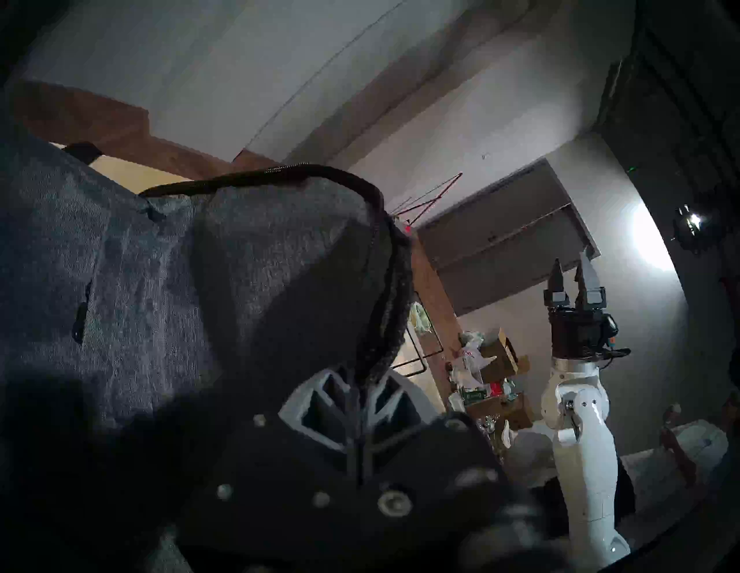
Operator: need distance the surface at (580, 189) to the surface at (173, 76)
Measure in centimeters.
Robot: Close to 444.7 cm.
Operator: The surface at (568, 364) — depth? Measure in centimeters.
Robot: I'd say 42.0 cm.
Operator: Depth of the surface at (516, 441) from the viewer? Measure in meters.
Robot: About 2.246 m from the camera.
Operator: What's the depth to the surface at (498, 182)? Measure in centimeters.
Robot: Maybe 388.0 cm.
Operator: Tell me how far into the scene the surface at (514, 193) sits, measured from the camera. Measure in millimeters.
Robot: Depth: 3779 mm.
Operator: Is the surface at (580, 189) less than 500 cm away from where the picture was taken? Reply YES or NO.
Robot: YES
